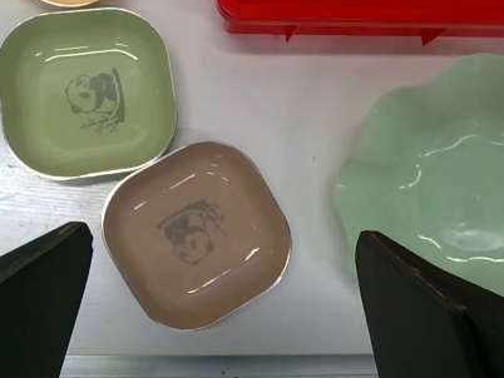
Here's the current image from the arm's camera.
From this view, does the light green dish at (85, 88) appear wider than 10 cm? True or false?
True.
answer left or right: which way must the light green dish at (85, 88) move to be horizontally centred in the image?
Right.
